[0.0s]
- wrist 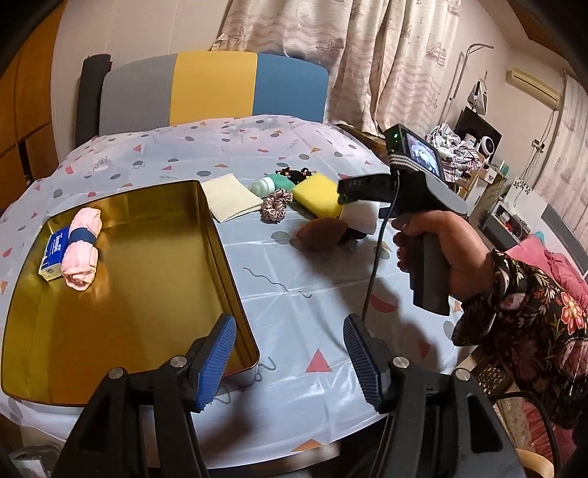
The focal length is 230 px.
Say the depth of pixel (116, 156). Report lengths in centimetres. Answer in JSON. {"estimate_cm": 45.1}
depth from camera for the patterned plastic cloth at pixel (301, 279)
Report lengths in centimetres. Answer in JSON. {"estimate_cm": 27.3}
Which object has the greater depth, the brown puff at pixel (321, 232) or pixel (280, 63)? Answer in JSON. {"estimate": "pixel (280, 63)"}
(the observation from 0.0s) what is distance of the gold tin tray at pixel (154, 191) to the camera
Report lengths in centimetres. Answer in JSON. {"estimate_cm": 27.8}
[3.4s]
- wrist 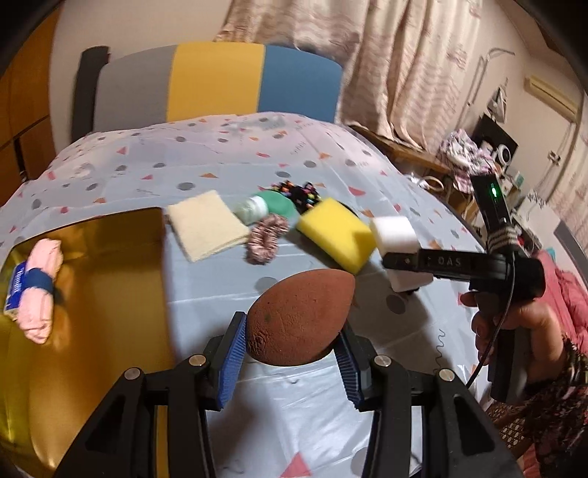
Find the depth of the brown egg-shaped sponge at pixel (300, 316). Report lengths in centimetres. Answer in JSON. {"estimate_cm": 10.2}
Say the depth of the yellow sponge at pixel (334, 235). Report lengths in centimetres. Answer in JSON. {"estimate_cm": 28.5}
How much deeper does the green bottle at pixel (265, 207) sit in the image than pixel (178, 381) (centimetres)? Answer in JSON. {"estimate_cm": 24.8}
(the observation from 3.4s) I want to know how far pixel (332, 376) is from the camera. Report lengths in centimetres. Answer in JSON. {"estimate_cm": 18.7}
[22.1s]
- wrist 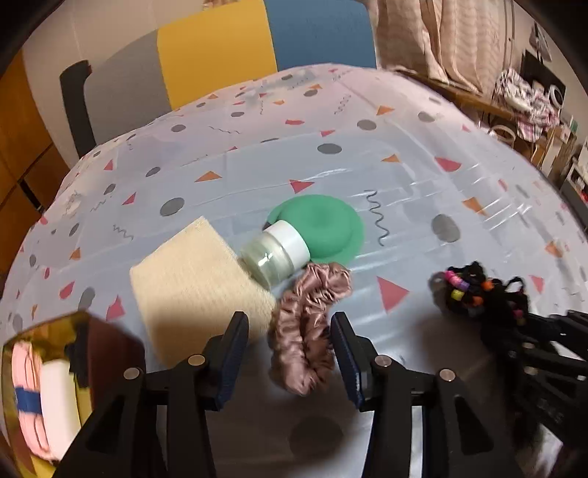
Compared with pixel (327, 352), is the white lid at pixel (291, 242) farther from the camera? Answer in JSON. {"estimate": true}
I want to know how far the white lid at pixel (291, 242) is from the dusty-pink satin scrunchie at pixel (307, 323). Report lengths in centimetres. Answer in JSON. {"estimate_cm": 5.0}
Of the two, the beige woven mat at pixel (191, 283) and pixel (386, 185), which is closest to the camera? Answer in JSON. {"estimate": "beige woven mat at pixel (191, 283)"}
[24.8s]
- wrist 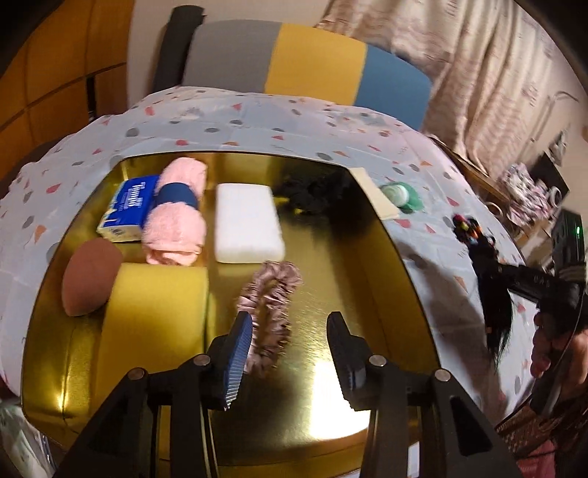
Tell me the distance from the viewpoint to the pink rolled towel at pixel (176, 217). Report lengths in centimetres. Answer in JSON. {"estimate_cm": 15.9}
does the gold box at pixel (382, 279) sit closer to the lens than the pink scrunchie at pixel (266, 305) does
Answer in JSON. {"estimate": false}
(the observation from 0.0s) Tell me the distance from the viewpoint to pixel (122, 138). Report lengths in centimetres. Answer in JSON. {"estimate_cm": 55.9}
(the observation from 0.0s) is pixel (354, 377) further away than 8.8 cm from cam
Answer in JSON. {"estimate": true}
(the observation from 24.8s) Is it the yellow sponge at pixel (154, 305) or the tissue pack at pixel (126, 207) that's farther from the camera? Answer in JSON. {"estimate": "tissue pack"}
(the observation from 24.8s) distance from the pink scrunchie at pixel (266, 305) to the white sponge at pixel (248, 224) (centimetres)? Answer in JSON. {"estimate_cm": 7.6}
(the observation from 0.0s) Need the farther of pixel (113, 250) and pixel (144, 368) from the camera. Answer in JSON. {"estimate": "pixel (113, 250)"}
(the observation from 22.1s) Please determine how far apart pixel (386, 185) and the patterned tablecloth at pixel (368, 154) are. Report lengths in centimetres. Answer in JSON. {"estimate_cm": 6.2}
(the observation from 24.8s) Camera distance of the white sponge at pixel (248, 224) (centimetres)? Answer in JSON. {"estimate_cm": 19.5}
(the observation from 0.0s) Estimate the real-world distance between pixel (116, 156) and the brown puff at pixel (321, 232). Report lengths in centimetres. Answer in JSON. {"estimate_cm": 60.5}
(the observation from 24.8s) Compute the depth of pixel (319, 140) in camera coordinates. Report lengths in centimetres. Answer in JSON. {"estimate_cm": 44.8}
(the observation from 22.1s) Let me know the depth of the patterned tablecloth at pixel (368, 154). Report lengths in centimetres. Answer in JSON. {"estimate_cm": 24.7}
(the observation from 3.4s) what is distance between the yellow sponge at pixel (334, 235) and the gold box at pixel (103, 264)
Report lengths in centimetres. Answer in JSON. {"estimate_cm": 29.8}
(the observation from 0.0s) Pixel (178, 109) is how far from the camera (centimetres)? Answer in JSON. {"estimate_cm": 75.5}
